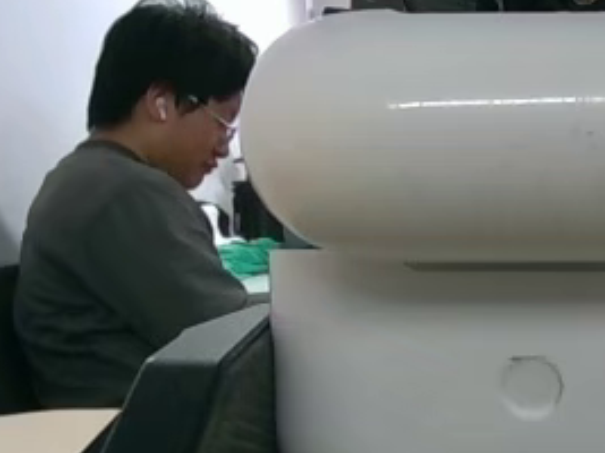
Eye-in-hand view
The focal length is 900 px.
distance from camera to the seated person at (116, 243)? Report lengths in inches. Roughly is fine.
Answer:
About 39 in.
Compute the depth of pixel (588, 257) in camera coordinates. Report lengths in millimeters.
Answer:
About 78 mm.
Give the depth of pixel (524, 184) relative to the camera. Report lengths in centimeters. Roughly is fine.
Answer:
About 7 cm.
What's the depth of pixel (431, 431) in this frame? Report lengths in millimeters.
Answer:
About 84 mm.
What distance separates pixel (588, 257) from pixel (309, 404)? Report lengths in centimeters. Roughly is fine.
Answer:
About 3 cm.
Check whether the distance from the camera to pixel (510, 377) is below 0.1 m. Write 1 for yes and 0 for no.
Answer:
1
